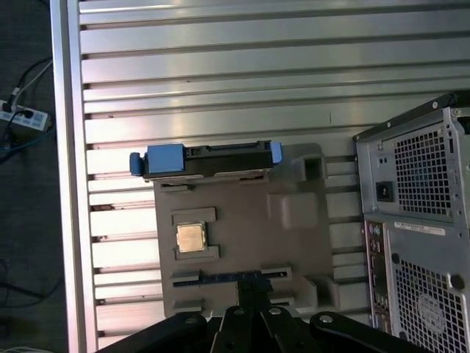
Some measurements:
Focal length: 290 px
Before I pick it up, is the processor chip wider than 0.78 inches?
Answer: yes
